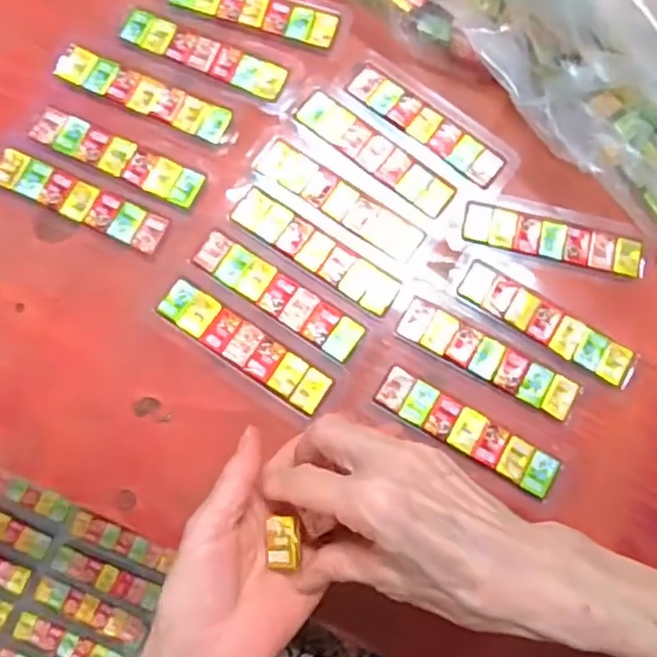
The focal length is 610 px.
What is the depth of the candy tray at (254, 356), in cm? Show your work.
Opposite edges: (166, 292), (323, 400)
Physical size ≈ 12.0 cm
Size in the image = √((323 − 166)² + (400 − 292)²) = 191 px
Distance = focal length × physical size / size in the image = 610 × 12.0 / 191 = 38.3 cm
